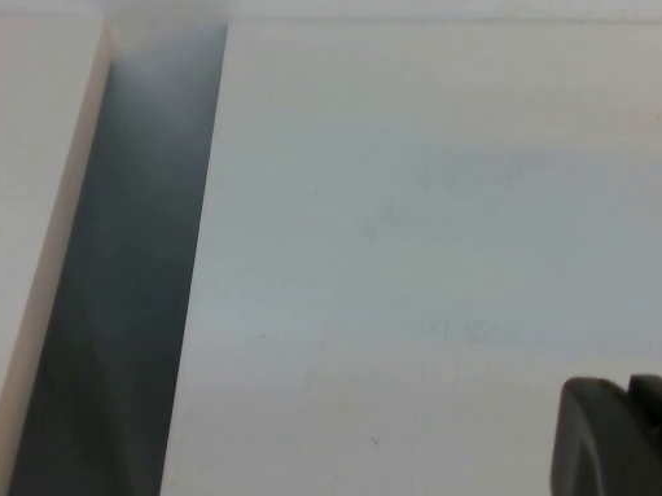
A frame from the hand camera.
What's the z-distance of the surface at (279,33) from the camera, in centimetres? The surface at (279,33) is at a depth of 57.4 cm.
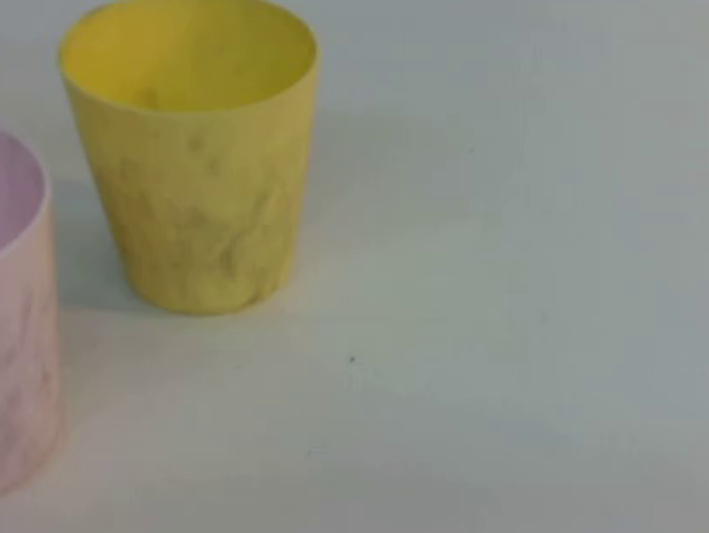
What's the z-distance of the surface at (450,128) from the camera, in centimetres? The surface at (450,128) is at a depth of 46.1 cm.
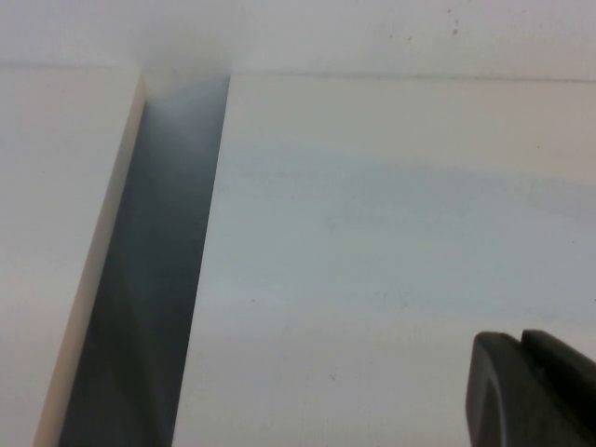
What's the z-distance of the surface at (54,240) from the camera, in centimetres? The surface at (54,240) is at a depth of 38.6 cm.
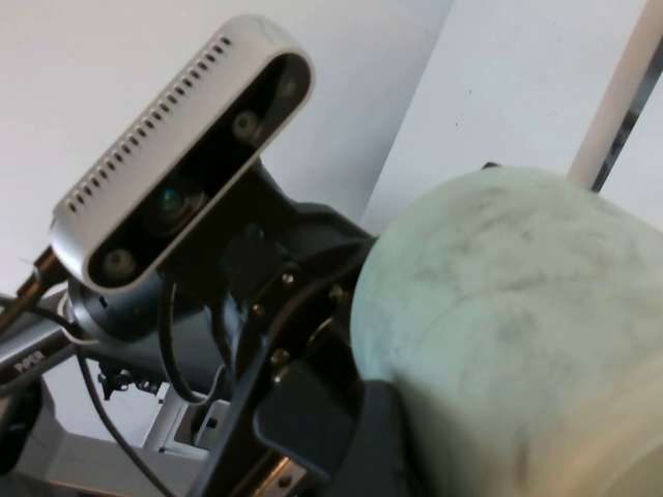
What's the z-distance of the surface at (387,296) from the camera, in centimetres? The surface at (387,296) is at a depth of 12.3 cm.
